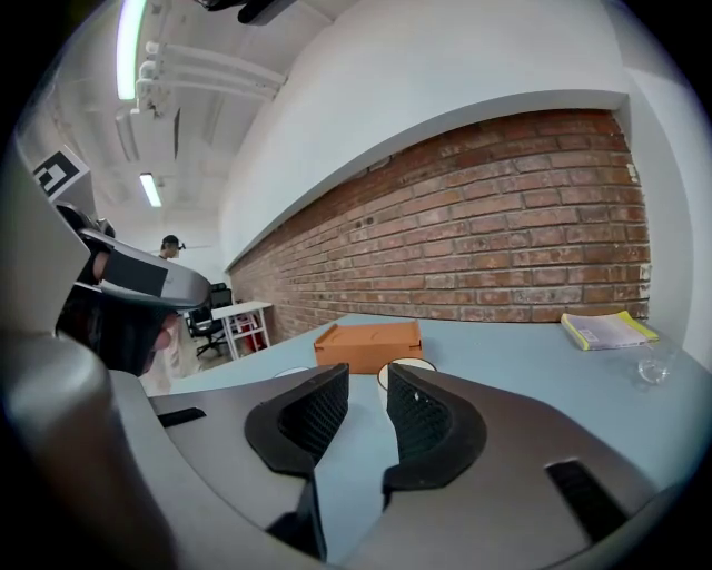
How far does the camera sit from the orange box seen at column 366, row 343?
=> about 13.2in
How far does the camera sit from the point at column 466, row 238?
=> about 18.9in
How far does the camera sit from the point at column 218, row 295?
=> about 104.7in
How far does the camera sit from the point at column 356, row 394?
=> about 11.0in
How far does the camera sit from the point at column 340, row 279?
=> about 35.3in
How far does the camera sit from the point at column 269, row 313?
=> about 70.7in
